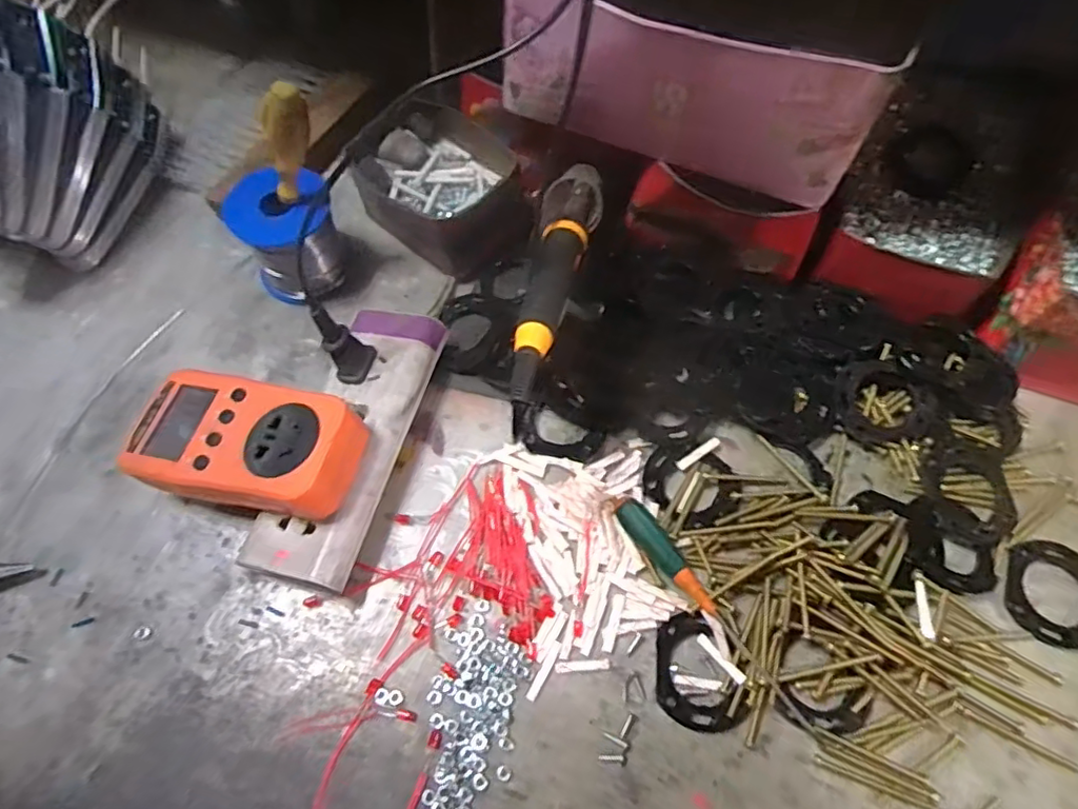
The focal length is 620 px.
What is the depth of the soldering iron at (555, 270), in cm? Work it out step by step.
Edge pixels: (578, 164), (530, 403)
Real span across the line of sight ≈ 12.8 cm
Span in the image = √((578 - 530)² + (403 - 164)²) = 244 px
Distance = focal length · real span / span in the image = 620 · 12.8 / 244 = 32.5 cm
